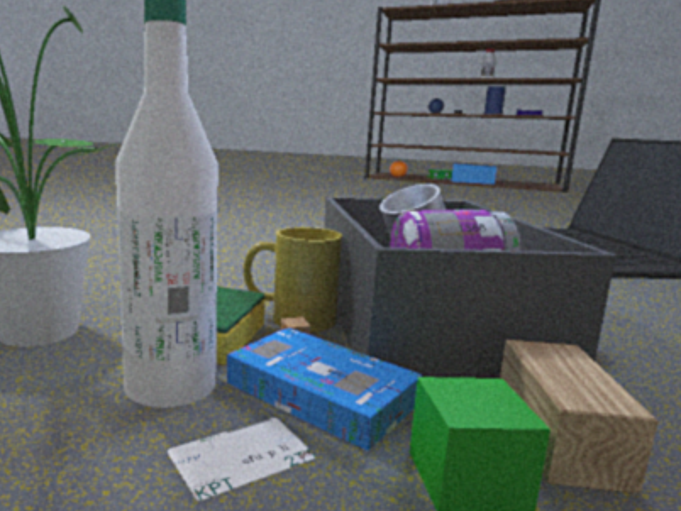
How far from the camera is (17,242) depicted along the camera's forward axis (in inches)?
17.52

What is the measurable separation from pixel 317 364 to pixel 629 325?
0.424 m

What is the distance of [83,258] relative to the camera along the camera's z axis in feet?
1.555

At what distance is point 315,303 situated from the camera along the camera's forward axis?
1.777 ft

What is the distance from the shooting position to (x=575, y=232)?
1156 millimetres

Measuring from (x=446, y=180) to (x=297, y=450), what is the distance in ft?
6.404

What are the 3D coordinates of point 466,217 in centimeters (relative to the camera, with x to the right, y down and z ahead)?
(11.1, -3.5, 48.2)

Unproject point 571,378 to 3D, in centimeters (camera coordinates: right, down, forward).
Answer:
(15.6, 8.4, 38.0)

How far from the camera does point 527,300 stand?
458mm

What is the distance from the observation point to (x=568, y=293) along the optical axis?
0.463 meters

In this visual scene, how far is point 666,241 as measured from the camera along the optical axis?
0.977 meters

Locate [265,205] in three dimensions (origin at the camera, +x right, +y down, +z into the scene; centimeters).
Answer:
(-20.7, -13.5, 135.6)

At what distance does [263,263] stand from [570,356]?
489 millimetres

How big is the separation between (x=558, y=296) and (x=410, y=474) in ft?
0.694

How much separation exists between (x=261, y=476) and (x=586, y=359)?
257 mm

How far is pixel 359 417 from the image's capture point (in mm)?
356

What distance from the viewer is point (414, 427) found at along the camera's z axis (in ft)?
1.162
